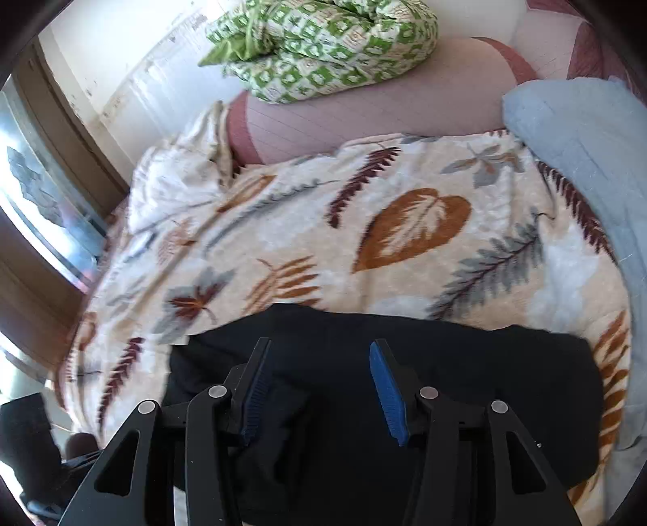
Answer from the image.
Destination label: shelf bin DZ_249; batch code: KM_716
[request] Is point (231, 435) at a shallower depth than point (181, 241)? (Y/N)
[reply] Y
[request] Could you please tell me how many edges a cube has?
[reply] 12 edges
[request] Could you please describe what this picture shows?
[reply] A two-armed robot or pair of grippers faces a bed with a leaf-patterned blanket, a black piece of fabric lying on it, and a folded green and white cloth resting on a pink cushion behind.
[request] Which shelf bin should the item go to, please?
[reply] DZ_249
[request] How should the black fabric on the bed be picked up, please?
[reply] Pinch an edge and lift gently
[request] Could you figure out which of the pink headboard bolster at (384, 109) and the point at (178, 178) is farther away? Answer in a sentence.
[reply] It would be the point at (178, 178).
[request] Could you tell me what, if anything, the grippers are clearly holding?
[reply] Nothing is clearly held
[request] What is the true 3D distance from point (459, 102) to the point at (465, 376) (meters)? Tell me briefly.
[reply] 0.504 m or so.
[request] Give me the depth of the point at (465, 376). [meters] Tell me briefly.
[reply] Depth: 0.135 m.
